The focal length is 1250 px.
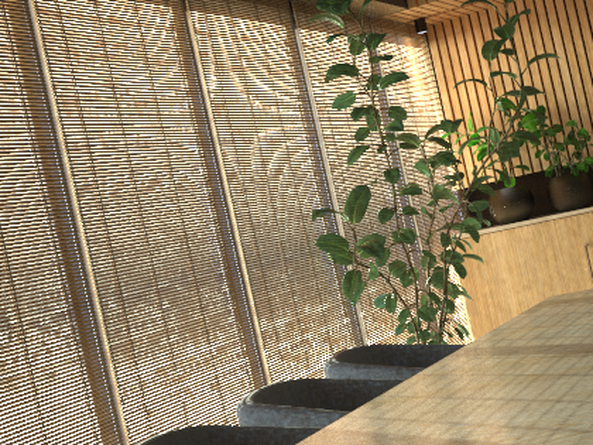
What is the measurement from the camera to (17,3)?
5419 millimetres

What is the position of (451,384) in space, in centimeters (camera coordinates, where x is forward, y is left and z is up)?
(412, -51, -53)

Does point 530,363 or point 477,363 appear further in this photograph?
point 477,363

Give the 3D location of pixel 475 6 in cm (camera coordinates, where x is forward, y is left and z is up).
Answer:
(1025, -146, 177)

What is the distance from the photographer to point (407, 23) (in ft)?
33.9

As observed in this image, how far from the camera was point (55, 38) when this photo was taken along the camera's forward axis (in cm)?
563

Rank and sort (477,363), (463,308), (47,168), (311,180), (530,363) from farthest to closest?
(463,308)
(311,180)
(47,168)
(477,363)
(530,363)

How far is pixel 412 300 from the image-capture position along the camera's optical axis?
9.13 meters

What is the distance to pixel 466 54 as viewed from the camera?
10636 mm

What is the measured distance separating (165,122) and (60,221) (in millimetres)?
1182

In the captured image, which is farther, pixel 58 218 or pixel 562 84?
pixel 562 84

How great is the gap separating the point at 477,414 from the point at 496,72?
4.60 metres

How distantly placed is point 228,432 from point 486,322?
19.3ft

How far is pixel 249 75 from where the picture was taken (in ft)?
24.3

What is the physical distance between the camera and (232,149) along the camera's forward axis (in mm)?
6995

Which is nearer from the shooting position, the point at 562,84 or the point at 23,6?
the point at 23,6

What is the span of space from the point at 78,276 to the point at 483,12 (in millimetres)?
6064

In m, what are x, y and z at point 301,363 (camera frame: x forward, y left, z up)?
(7.25, -0.03, -0.82)

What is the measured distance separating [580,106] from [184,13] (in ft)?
14.9

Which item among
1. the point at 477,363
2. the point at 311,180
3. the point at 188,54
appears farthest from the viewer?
the point at 311,180

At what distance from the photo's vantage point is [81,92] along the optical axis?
5729mm

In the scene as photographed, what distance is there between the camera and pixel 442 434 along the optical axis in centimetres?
325

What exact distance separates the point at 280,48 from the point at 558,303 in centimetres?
290
